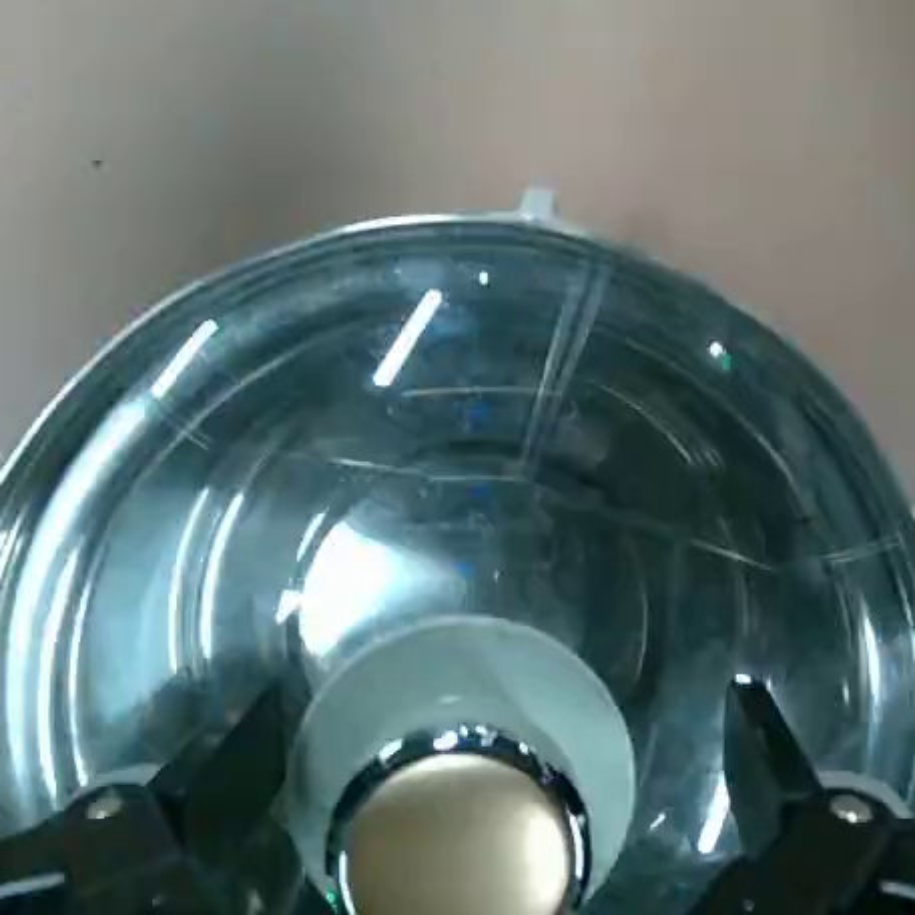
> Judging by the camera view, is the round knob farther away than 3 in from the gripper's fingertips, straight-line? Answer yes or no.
No.
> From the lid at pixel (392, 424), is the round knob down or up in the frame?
Down.
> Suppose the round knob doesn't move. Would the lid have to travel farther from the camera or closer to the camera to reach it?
Closer.
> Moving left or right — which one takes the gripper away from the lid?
Right.
